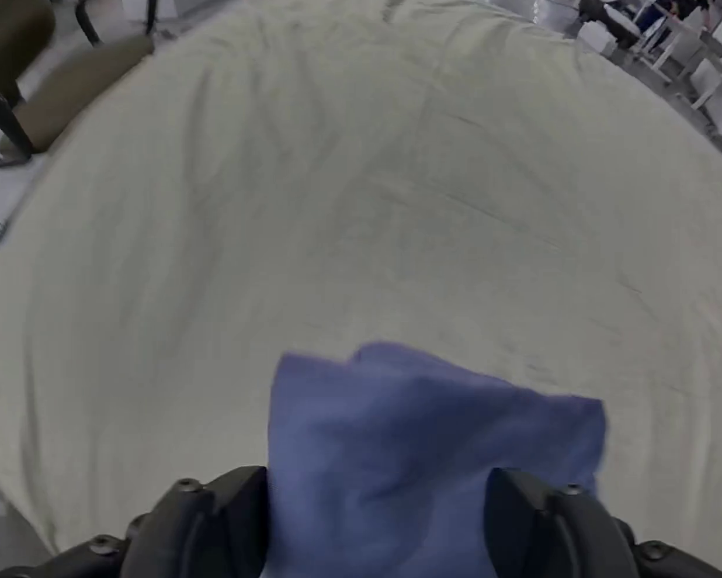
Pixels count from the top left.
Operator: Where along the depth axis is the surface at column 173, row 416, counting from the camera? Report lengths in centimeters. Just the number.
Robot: 19.1
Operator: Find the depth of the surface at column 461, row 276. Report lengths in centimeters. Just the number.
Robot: 22.3
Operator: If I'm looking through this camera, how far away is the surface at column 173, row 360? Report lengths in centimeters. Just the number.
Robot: 20.6
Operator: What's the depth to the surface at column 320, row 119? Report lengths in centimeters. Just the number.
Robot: 28.5
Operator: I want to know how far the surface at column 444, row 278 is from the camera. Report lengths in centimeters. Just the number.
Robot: 22.2
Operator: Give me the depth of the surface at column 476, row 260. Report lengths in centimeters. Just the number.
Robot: 23.0
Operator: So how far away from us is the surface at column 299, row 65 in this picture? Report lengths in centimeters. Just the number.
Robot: 32.7
